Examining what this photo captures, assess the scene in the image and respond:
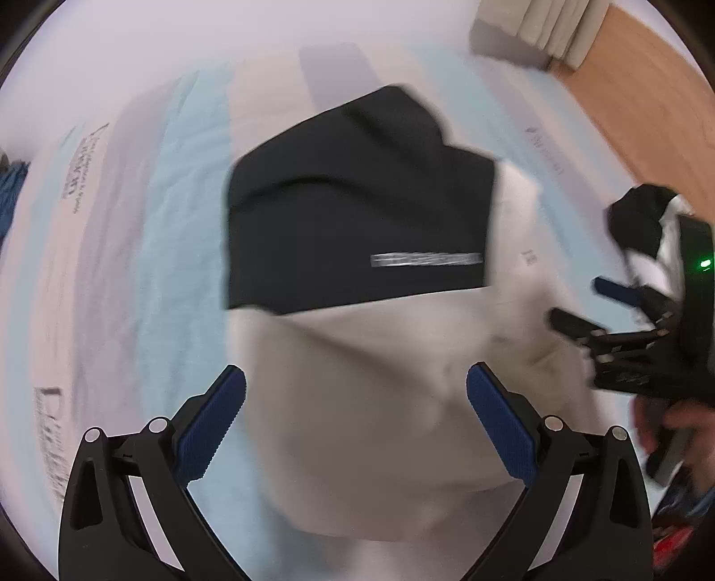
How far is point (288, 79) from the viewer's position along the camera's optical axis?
15.28 inches

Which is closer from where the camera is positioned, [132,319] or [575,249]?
[132,319]

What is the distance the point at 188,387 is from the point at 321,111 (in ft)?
1.355

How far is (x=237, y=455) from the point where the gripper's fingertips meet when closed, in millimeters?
137

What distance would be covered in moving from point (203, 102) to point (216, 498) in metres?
0.582

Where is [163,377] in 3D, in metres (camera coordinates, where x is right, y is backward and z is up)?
(-0.175, -0.200, -0.075)

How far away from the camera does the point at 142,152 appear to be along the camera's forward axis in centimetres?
31.4

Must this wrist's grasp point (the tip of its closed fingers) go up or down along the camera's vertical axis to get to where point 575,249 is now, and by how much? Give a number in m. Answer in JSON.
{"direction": "up", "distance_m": 0.099}

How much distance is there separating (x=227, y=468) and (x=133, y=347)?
0.505ft

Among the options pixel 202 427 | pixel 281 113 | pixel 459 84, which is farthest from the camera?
pixel 459 84

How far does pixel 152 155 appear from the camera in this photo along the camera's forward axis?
31.5cm

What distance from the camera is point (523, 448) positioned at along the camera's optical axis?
0.205ft

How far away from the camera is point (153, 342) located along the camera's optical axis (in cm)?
21.2

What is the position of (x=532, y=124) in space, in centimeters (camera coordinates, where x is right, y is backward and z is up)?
(38.3, -42.0, 37.0)

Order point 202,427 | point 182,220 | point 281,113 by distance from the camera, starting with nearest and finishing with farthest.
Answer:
1. point 202,427
2. point 182,220
3. point 281,113

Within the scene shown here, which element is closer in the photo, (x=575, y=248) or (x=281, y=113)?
(x=575, y=248)

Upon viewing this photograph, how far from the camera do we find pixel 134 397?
19.0 centimetres

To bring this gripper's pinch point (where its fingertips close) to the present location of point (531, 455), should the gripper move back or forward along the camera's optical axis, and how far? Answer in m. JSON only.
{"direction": "back", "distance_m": 0.073}

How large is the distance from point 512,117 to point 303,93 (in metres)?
0.418

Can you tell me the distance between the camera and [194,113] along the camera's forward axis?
34.8 centimetres

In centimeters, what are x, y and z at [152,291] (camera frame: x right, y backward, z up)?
(-21.3, -23.3, 0.4)

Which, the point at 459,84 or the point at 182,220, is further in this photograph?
the point at 459,84

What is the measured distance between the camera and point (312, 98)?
0.372 m

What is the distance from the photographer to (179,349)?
0.697 ft

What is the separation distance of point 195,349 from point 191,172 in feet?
0.825

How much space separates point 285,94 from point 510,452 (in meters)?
0.530

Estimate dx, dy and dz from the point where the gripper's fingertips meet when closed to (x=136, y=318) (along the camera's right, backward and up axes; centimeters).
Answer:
(-22.7, -9.0, 1.0)
